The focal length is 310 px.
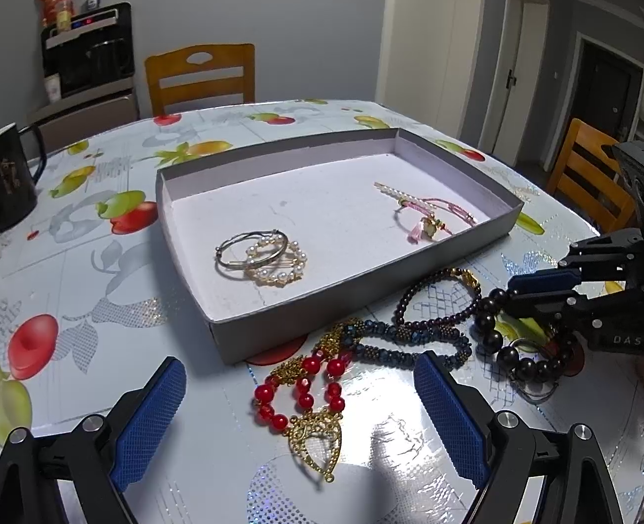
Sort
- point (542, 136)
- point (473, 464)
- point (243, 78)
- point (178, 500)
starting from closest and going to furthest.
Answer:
point (473, 464)
point (178, 500)
point (243, 78)
point (542, 136)

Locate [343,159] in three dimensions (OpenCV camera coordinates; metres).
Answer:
(0.025, -0.119, 0.341)

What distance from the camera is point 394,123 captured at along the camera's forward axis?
1.718 feet

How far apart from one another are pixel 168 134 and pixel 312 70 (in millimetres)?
1197

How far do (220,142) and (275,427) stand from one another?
0.375 metres

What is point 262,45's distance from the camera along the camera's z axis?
44.34 inches

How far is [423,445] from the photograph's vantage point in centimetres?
12.1

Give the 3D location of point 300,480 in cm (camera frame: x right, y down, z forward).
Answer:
(-0.8, 9.3, 10.7)

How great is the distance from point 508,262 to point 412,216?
0.322 ft

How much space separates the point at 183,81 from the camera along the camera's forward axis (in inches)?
36.32

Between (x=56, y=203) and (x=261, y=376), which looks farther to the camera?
(x=56, y=203)

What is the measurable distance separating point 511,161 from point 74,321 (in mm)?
3704

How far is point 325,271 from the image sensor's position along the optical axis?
203 millimetres

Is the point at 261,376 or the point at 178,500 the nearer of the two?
the point at 178,500

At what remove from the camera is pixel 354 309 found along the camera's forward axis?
0.176 meters

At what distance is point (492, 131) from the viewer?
272.8 cm

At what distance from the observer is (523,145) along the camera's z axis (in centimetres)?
270.9

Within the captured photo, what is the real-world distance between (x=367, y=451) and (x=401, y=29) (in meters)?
1.983

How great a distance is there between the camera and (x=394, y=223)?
25.5cm

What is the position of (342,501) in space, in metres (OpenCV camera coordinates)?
(0.011, 0.101, 0.100)

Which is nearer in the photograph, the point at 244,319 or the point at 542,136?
the point at 244,319

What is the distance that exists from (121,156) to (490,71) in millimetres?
2642

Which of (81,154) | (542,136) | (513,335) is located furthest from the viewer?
(542,136)
